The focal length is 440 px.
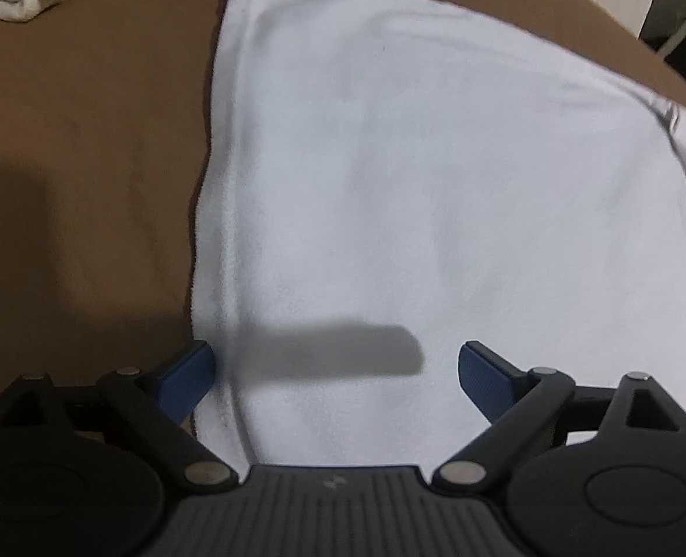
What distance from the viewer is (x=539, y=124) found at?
8.84 inches

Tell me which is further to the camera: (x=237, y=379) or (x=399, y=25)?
(x=399, y=25)

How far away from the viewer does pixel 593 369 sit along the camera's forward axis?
0.599 feet

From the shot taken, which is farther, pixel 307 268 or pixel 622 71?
pixel 622 71

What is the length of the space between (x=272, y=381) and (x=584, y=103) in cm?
27.0

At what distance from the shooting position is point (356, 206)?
0.17 m

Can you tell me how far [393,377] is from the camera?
6.00 inches

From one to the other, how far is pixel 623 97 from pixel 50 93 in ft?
1.29

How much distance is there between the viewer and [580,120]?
24.2 cm

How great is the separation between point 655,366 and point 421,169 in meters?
0.18

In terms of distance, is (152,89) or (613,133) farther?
(613,133)

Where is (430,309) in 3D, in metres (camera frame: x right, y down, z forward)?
(0.034, 0.012, 0.166)

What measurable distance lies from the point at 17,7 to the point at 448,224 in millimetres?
262

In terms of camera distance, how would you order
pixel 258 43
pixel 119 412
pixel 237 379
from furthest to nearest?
pixel 258 43
pixel 237 379
pixel 119 412

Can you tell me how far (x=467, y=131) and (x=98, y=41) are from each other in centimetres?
19.3

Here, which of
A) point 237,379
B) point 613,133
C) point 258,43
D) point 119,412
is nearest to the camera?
point 119,412

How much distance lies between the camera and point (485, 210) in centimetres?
19.2

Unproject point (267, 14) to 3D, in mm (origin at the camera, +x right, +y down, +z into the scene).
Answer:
(-39, -137, 195)

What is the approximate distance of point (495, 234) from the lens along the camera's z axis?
189 mm

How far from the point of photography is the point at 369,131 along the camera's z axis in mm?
187

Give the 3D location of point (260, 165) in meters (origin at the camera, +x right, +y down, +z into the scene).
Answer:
(-0.032, -0.044, 0.165)

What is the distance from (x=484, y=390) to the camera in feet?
0.39

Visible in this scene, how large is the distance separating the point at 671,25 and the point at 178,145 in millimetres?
1039
